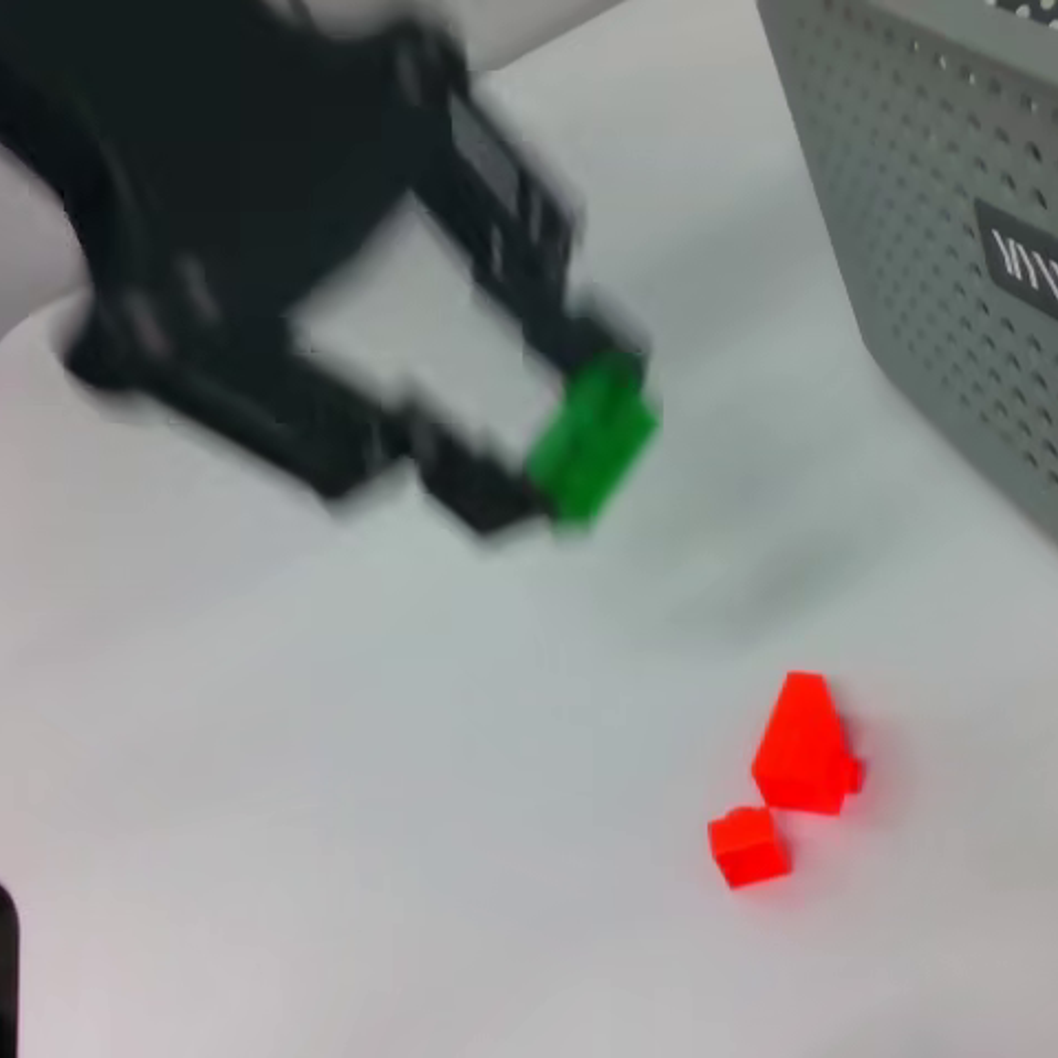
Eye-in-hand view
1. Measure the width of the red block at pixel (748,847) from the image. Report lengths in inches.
0.6
